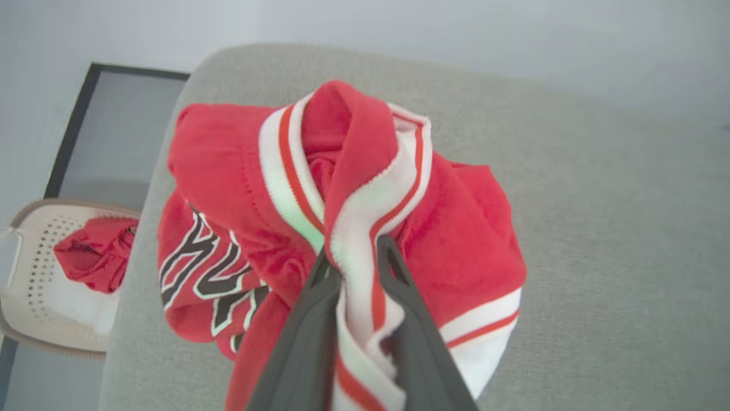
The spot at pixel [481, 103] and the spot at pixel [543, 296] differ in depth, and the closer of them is the spot at pixel [543, 296].
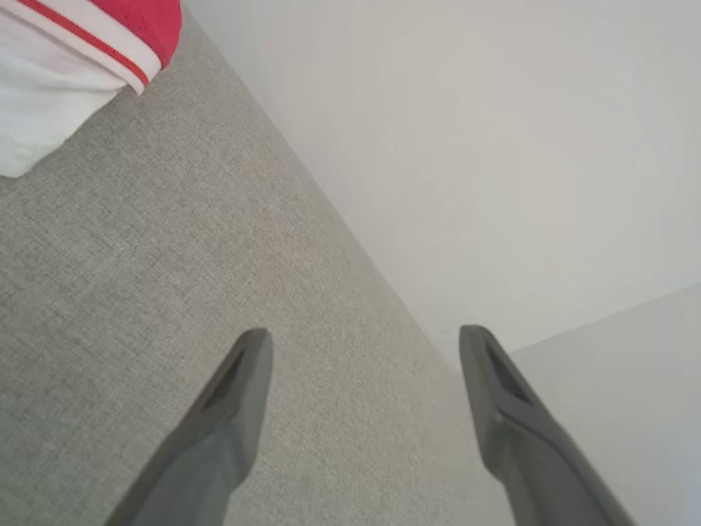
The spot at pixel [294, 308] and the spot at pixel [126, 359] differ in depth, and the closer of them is the spot at pixel [126, 359].
